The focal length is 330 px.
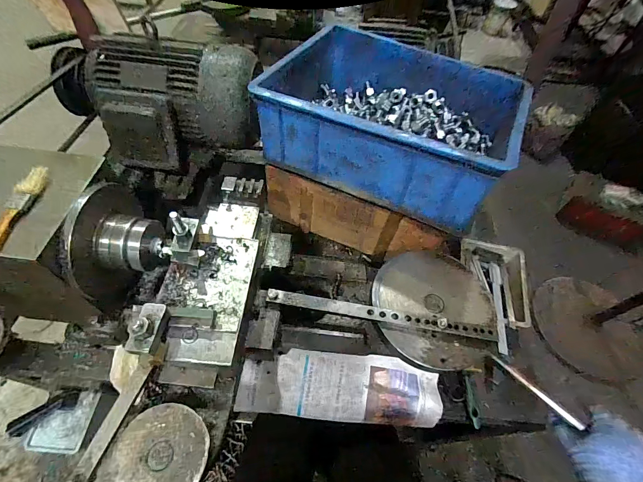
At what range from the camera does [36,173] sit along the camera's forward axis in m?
0.379

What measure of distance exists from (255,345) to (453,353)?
0.277m

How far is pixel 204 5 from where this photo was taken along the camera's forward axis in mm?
1036

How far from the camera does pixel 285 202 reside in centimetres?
67.9

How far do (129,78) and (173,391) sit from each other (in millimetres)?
525

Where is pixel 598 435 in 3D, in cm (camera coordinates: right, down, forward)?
(35.2, 24.7, 41.6)

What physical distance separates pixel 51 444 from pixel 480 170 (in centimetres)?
78.2

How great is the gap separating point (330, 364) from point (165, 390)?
24.7cm

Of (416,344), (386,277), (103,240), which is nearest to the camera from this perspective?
(103,240)

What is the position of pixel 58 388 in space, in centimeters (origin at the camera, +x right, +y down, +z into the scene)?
(-44.7, 25.1, 55.7)

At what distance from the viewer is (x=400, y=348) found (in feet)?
1.502

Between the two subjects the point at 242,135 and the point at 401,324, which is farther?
the point at 242,135

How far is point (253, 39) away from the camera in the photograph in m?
1.142

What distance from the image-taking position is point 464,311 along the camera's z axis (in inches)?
19.32

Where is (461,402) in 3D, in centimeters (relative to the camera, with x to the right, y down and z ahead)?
(23.2, 26.8, 54.5)

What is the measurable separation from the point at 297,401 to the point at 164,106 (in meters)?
0.537

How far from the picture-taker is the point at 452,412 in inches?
21.29

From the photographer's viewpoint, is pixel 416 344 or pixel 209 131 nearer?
pixel 416 344

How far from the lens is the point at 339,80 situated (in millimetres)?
716

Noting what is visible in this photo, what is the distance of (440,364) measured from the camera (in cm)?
45.7

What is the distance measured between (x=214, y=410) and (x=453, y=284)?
1.260ft

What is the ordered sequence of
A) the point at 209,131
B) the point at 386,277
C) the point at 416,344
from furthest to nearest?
the point at 209,131, the point at 386,277, the point at 416,344

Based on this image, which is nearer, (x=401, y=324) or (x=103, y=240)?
(x=103, y=240)
